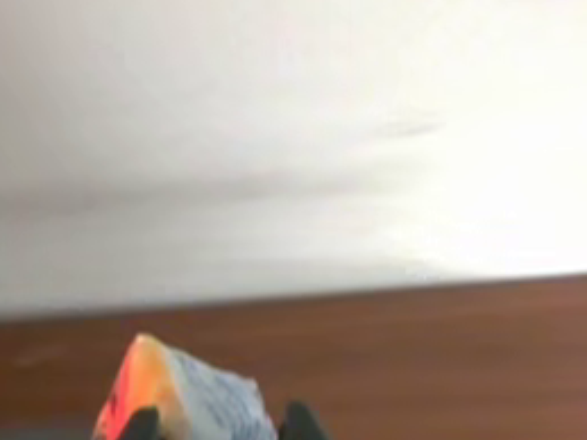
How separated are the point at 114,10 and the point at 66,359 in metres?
0.31

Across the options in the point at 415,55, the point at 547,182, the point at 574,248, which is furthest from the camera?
the point at 574,248

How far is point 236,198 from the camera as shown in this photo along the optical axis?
55.6cm

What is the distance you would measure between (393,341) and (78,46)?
33.0 cm

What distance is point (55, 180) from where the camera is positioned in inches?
21.27

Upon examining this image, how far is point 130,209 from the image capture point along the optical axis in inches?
22.14

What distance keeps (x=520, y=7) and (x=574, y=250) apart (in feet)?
0.77

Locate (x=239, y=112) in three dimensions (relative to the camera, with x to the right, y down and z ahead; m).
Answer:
(-0.038, -0.073, 0.498)

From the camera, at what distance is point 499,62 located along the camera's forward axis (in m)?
0.47

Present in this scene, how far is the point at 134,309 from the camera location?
25.19 inches

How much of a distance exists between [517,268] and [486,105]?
0.580ft

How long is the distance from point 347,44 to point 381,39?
21 mm

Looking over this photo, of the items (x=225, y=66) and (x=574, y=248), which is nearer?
(x=225, y=66)

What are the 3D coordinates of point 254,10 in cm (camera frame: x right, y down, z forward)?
(-2.4, -12.8, 44.4)

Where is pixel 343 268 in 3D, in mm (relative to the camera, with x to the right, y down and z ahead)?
(40, 40, 617)

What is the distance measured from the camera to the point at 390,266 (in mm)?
616

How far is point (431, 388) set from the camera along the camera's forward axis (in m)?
0.57

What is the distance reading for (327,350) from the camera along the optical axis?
0.60 m

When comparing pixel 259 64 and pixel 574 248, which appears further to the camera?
pixel 574 248

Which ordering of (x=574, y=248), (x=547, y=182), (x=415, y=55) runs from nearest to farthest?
(x=415, y=55), (x=547, y=182), (x=574, y=248)

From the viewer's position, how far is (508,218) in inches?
22.74

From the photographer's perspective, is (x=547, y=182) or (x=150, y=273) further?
(x=150, y=273)
